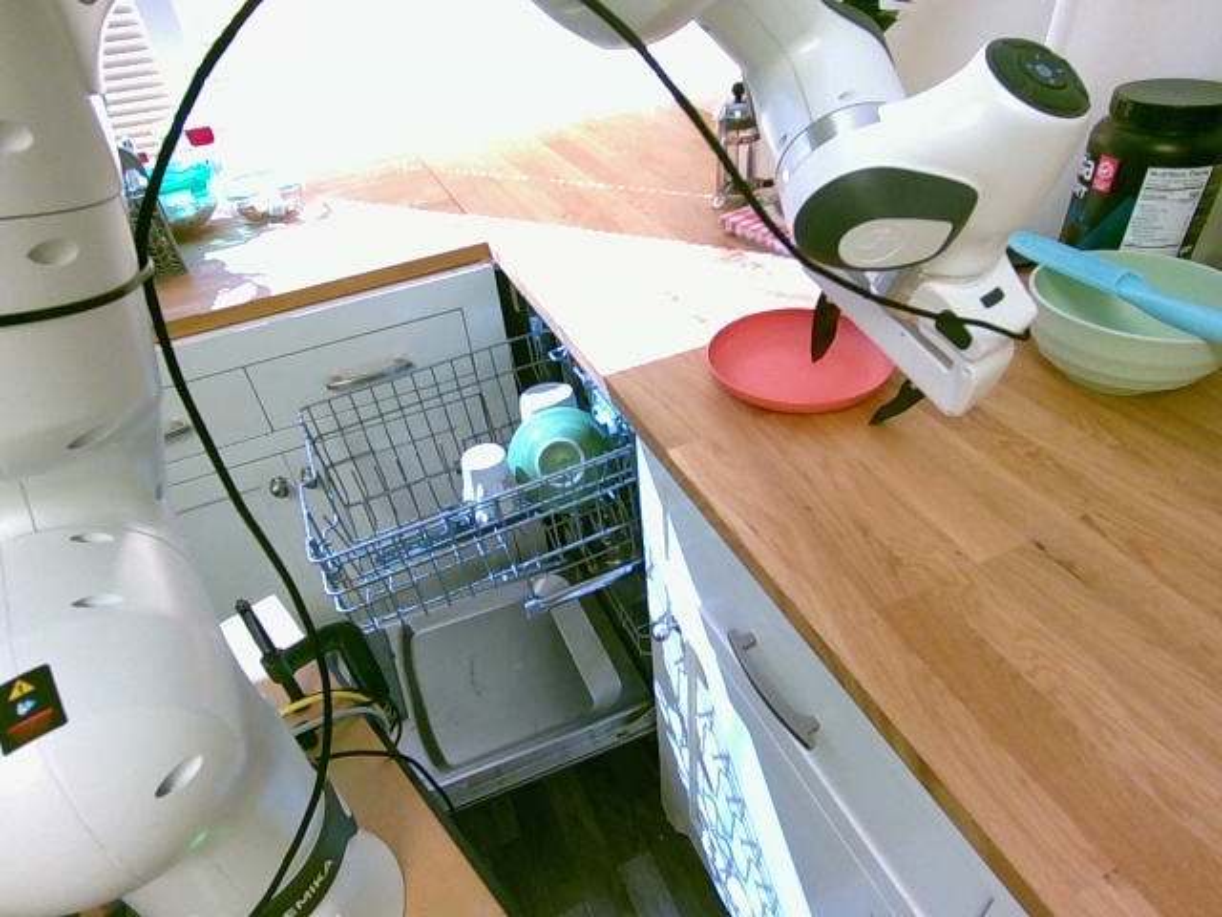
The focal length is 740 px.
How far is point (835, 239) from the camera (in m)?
0.459
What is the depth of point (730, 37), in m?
0.460
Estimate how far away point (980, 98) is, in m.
0.420
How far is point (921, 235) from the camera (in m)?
0.458
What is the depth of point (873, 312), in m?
0.623
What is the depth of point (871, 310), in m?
0.624
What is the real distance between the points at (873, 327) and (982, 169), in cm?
20.1
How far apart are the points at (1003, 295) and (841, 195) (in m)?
0.180
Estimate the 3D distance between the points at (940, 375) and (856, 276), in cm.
10.8
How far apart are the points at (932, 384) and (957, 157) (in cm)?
21.6
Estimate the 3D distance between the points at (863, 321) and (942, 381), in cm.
8.6
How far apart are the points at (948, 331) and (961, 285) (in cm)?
3.4
